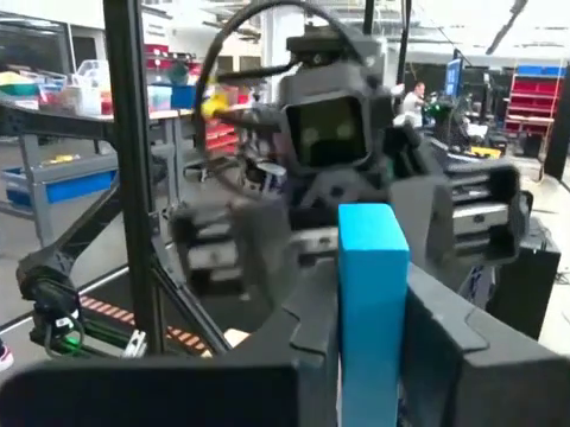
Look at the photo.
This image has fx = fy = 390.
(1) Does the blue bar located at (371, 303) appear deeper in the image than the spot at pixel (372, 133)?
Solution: Nope.
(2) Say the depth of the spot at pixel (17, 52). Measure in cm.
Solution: 419.7
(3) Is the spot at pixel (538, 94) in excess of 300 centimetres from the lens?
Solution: Yep.
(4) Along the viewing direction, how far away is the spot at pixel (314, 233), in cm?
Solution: 20.4
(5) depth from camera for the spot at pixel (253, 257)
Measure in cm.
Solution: 19.0
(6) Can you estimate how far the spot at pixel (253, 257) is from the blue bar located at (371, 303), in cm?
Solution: 11.3
